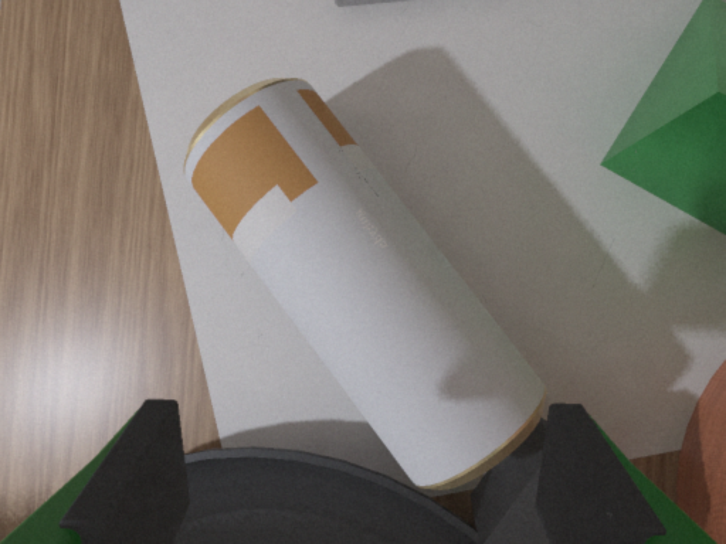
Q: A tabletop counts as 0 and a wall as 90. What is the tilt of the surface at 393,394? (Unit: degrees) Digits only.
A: 24
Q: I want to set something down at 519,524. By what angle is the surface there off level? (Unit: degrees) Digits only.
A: 0
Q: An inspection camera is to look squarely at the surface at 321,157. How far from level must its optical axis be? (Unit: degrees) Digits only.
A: 56
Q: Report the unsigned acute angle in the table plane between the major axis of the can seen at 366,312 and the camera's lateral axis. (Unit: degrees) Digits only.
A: 52
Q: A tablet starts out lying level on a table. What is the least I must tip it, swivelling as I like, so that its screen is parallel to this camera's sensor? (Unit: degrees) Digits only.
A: 7
